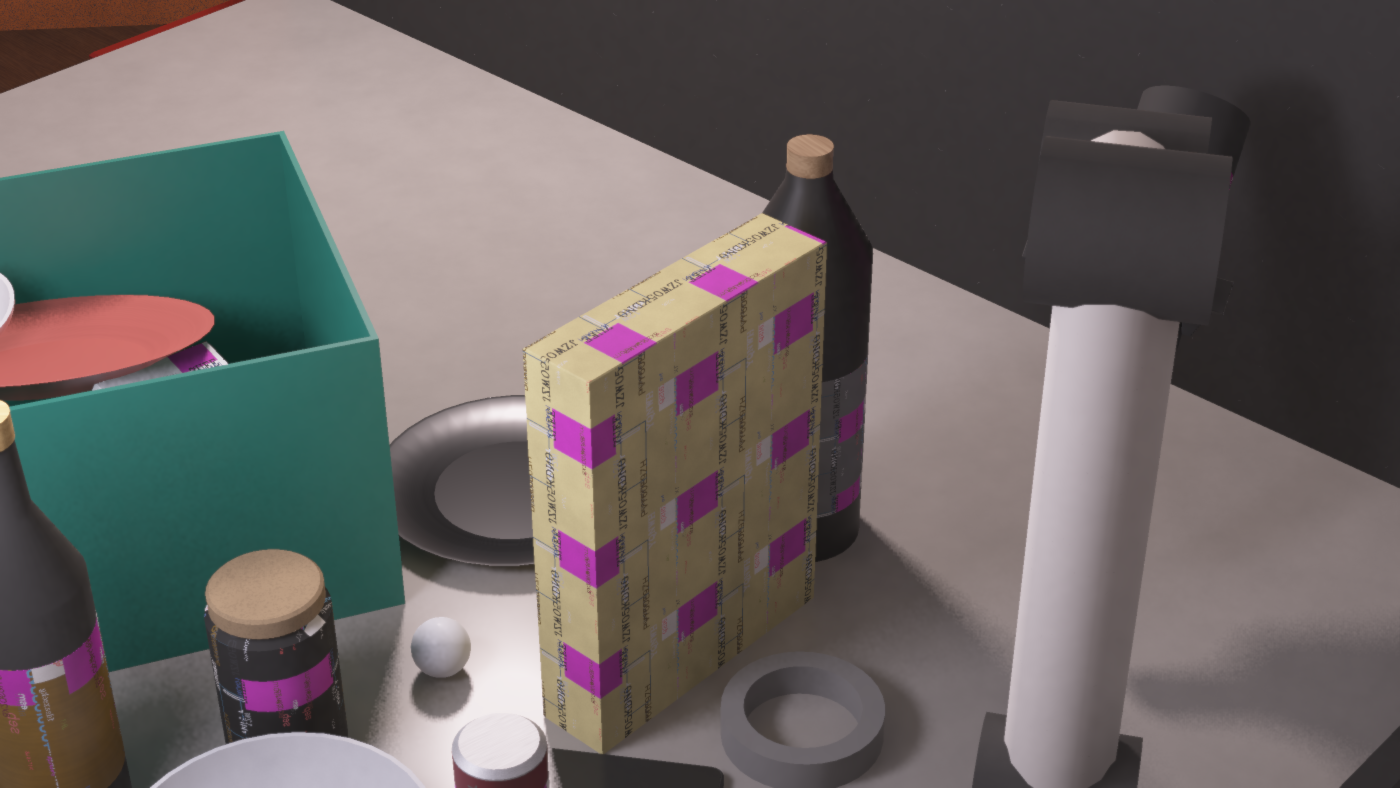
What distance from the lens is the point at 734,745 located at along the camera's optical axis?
1.39 metres

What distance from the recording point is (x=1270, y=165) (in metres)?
1.59

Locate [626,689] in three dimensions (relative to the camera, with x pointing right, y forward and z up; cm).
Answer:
(-4.7, 139.2, -18.7)

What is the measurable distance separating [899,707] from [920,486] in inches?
9.51

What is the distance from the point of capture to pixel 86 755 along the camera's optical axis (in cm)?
129.8

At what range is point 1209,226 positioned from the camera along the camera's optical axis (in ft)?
3.29

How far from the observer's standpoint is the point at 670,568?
1.38 m

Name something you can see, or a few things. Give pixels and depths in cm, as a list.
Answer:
- ball [440, 647]: 143.7 cm

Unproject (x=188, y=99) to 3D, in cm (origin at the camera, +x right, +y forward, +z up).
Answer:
(-50.1, 215.1, 28.8)

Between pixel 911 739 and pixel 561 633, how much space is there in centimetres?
23.8

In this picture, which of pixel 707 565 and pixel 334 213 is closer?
pixel 707 565

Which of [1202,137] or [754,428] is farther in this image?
[754,428]

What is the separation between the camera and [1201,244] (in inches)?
39.44

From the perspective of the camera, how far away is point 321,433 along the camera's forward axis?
1423 millimetres

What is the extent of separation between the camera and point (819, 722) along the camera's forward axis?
4.680 ft

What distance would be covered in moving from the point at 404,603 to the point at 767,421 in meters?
0.31

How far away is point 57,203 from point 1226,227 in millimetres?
861

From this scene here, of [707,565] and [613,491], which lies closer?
[613,491]
